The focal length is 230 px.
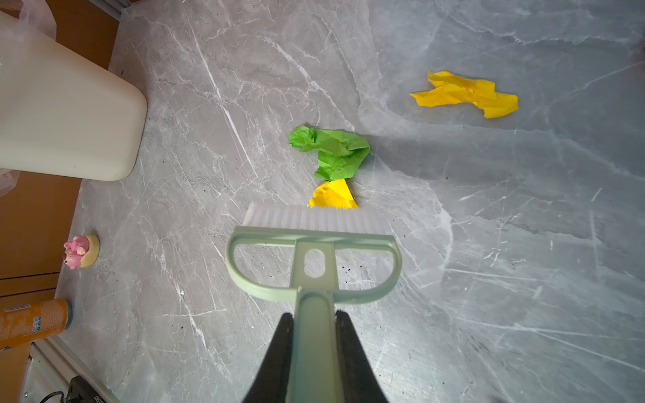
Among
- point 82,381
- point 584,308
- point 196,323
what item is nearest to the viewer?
point 584,308

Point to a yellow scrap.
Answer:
(334, 197)

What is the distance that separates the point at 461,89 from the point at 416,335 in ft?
0.721

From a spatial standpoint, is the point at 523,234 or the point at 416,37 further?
the point at 416,37

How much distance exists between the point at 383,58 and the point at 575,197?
8.38 inches

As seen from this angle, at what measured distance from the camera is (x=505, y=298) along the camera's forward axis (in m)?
0.189

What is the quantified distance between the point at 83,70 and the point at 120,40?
25.2 centimetres

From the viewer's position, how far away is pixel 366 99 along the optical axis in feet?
0.860

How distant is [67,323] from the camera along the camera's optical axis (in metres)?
0.466

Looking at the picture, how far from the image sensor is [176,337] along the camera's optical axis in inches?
13.25

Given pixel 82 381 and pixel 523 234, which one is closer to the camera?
pixel 523 234

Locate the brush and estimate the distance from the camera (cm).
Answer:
[311,244], 11.2 cm

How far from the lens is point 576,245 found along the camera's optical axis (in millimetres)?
176

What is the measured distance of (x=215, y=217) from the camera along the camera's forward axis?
0.335 metres

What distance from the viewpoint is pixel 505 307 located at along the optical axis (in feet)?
0.619

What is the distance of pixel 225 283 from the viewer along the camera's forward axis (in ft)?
1.021

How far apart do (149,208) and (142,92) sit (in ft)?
0.753

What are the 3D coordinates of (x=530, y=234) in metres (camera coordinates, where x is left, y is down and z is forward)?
(-0.179, 0.031, 0.188)

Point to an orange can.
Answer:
(32, 323)

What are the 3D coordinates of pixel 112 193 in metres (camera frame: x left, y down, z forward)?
(0.410, -0.001, 0.458)
